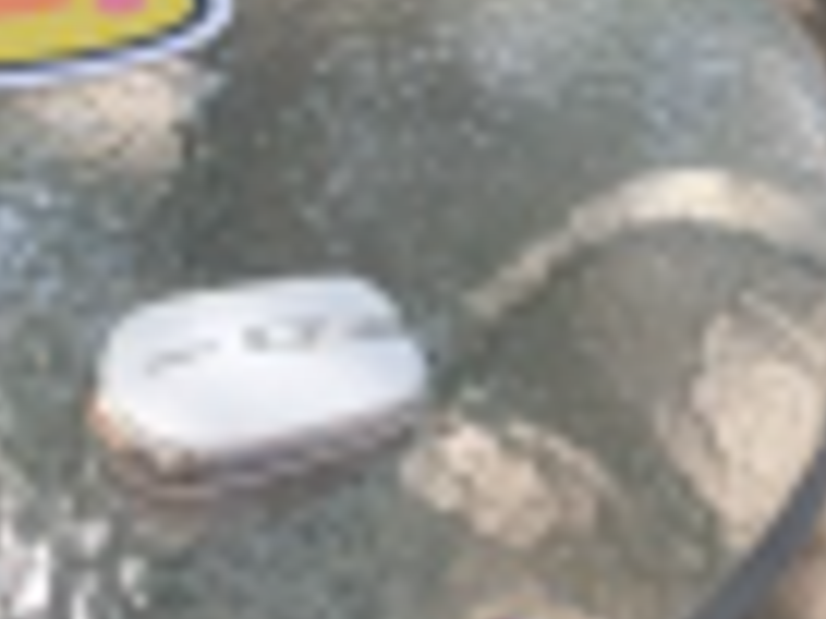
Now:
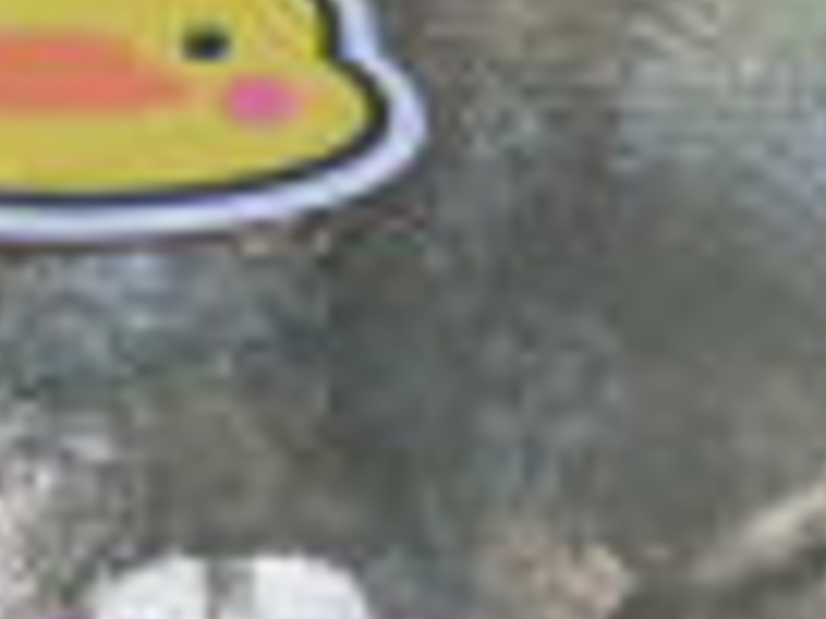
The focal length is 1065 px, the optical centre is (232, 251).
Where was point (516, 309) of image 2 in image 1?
[299, 105]
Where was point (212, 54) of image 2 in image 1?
out of view
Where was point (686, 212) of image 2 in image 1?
[418, 45]
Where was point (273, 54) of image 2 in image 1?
out of view
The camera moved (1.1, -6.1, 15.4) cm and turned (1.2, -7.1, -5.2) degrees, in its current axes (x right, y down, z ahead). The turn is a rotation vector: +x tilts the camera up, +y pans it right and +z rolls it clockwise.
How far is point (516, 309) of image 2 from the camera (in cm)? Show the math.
In image 1: (299, 105)
Lens distortion: small
With the camera's turn undone = (299, 105) rotated by (-1.2, 7.1, 5.2) degrees = (445, 138)
Parallax in y = 138 - 309 = -171 px
Pixels from centre = 138 - 251 = -113 px
Depth = (focal length * move down - pixels from centre * move ahead) / parallax = (1065 * (-6.1) - (-113) * 15.4) / (-171) = (-6496.5 - (-1740.2)) / (-171) = -4756.3 / (-171) = 27.8 cm
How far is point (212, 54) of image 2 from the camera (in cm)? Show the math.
In image 1: out of view, so can't triangulate
Estimated depth ≈ 35.5 cm
